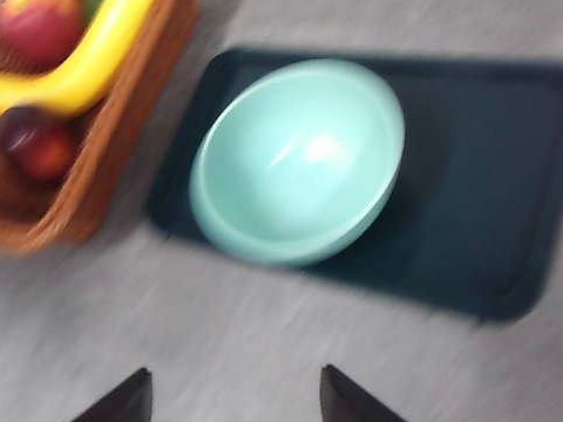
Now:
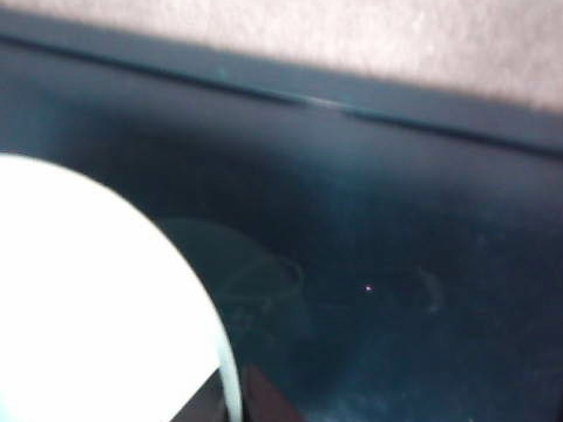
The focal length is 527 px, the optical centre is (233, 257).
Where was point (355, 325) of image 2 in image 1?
[442, 155]
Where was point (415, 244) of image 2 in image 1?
[470, 119]
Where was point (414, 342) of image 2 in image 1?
[471, 158]
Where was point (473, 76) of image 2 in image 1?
[494, 54]
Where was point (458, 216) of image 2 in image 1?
[490, 105]
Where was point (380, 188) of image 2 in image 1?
[453, 99]
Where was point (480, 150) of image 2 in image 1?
[498, 80]
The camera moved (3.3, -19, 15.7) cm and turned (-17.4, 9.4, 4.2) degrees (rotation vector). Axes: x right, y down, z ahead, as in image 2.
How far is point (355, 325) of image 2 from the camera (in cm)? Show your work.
Match in image 1: (442, 155)
Lens distortion: small
Corrected for the turn = (442, 155) rotated by (17.4, -9.4, -4.2) degrees = (350, -31)
Parallax in y = -31 - 325 = -356 px
Pixels from centre = -31 - 257 = -288 px
Depth = (focal length * move down - pixels from centre * move ahead) / parallax = (527 * (-19) - (-288) * 15.7) / (-356) = (-10013 - (-4521.6)) / (-356) = -5491.4 / (-356) = 15.4 cm
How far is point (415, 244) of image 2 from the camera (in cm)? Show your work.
Match in image 1: (470, 119)
Lens distortion: small
Corrected for the turn = (470, 119) rotated by (17.4, -9.4, -4.2) degrees = (380, -74)
Parallax in y = -74 - 244 = -318 px
Pixels from centre = -74 - 257 = -331 px
Depth = (focal length * move down - pixels from centre * move ahead) / parallax = (527 * (-19) - (-331) * 15.7) / (-318) = (-10013 - (-5196.7)) / (-318) = -4816.3 / (-318) = 15.1 cm
